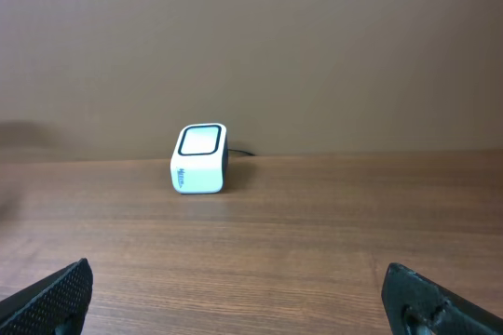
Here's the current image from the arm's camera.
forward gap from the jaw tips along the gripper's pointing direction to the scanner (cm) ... 39
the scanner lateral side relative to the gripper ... left
